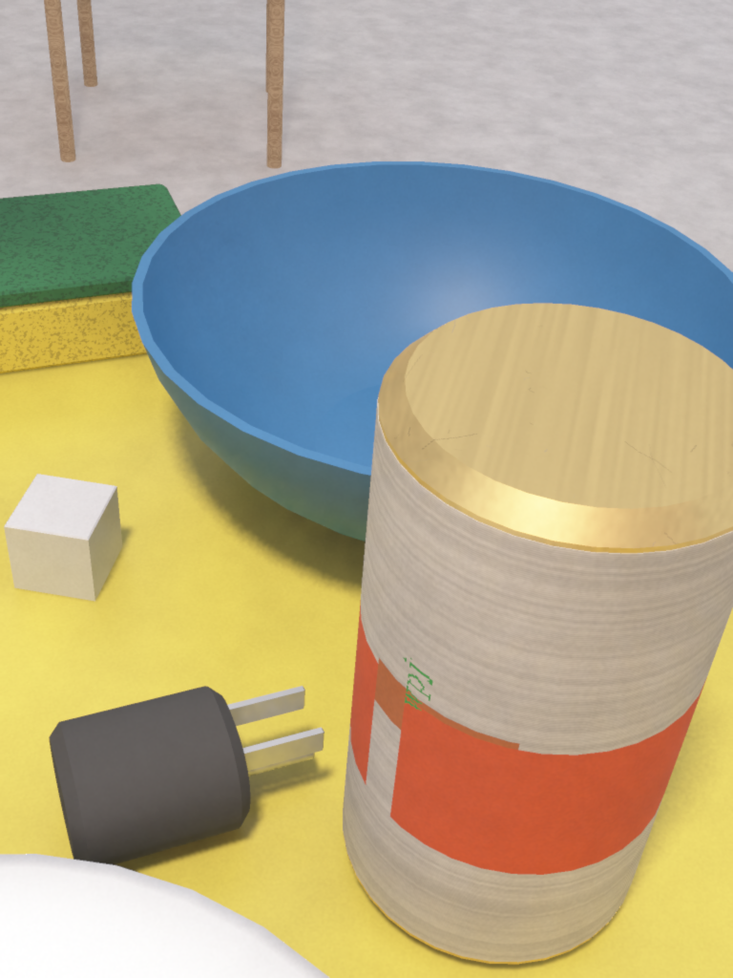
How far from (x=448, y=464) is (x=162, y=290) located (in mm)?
196

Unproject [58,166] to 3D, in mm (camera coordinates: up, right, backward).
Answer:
(589, -562, -2129)

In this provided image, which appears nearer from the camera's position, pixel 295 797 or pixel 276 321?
pixel 295 797

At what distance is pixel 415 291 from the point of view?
1.361ft

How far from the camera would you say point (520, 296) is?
1.348 ft

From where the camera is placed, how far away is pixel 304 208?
39.9 cm

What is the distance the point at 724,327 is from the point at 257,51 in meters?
2.537

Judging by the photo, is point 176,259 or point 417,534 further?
point 176,259

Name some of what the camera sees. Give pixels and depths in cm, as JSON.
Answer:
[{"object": "block", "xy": [64, 537], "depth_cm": 30.2}, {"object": "plug", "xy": [166, 770], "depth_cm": 24.1}]

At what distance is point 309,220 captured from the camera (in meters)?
0.401

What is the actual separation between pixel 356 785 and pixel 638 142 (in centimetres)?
235.9

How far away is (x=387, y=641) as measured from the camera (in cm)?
20.2

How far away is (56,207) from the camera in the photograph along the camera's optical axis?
42.6cm

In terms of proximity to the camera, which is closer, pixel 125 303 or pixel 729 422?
pixel 729 422

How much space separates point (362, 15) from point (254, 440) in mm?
2895

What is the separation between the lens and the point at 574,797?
0.203m

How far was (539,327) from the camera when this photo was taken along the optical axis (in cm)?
20.5

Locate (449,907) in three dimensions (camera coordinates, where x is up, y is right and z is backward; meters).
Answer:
(-0.082, 0.016, -0.229)
